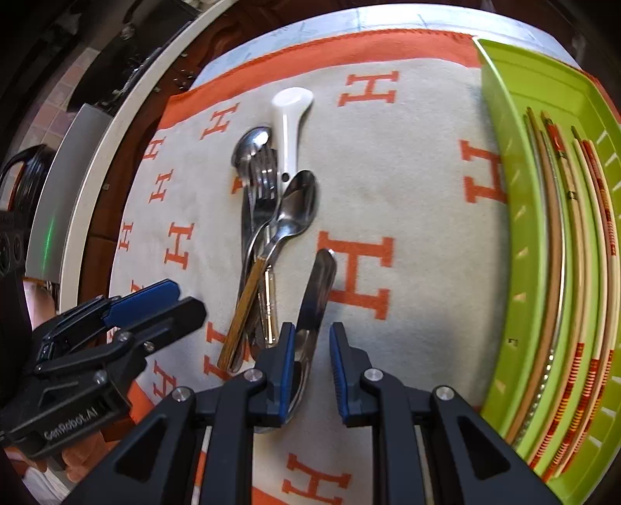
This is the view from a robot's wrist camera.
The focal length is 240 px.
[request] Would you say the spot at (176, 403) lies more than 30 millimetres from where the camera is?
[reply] yes
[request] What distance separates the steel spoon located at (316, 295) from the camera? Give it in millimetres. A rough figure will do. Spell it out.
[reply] one hundred fourteen millimetres
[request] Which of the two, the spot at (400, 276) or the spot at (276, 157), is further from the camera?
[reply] the spot at (276, 157)
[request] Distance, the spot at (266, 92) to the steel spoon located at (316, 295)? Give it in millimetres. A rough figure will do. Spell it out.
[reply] two hundred thirteen millimetres
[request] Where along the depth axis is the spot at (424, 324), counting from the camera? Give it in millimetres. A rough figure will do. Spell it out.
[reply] one hundred six millimetres
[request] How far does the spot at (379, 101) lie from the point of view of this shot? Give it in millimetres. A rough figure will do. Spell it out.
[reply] one hundred thirty-seven millimetres
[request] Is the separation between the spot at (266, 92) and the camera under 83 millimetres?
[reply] no
